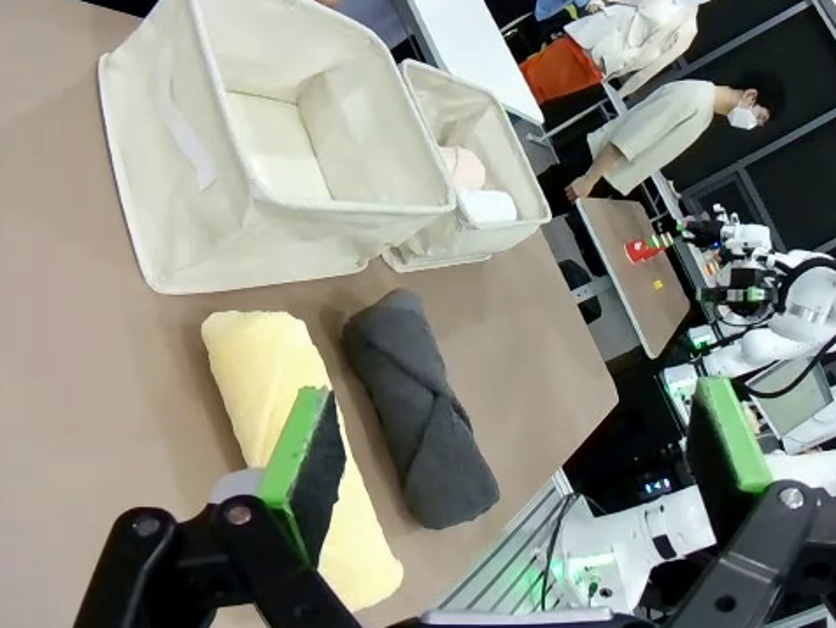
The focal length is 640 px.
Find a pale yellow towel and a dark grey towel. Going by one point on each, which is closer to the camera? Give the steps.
Pale yellow towel: pixel (255, 379), depth: about 39.3 cm
Dark grey towel: pixel (412, 406), depth: about 52.2 cm
Depths: 39.3 < 52.2
Closer to the camera: pale yellow towel
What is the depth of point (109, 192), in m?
0.406
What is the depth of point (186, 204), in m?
0.403
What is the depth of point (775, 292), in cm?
108.2
